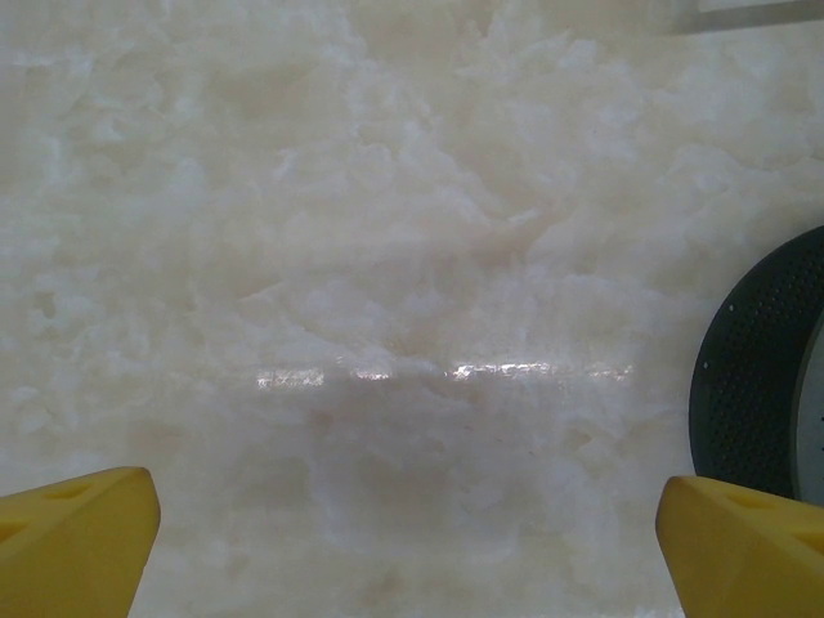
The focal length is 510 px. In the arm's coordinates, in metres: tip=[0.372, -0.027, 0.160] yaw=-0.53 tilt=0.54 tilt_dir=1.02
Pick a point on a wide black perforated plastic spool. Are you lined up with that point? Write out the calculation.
Wide black perforated plastic spool: at (753, 348)
Spot straight below the gripper: (402, 413)
Gap right in the image: about 0.157 m
Gap up in the image: about 0.031 m
Image right, in the arm's axes = (cos(yaw), sin(yaw)) = (cos(-0.53), sin(-0.53)) = (0.863, -0.506)
Image up, in the arm's axes = (-sin(yaw), cos(yaw)) = (0.506, 0.863)
Move = gap right * image right + gap up * image up = 0.157 * (0.863, -0.506) + 0.031 * (0.506, 0.863) = (0.151, -0.053) m
New position = tip + move = (0.372, -0.027) + (0.151, -0.053) = (0.523, -0.080) m
Distance to move = sqrt(0.151^2 + (-0.053)^2) = 0.160 m
Lined up (within 0.02 m)? 0.160 >= 0.02, so no
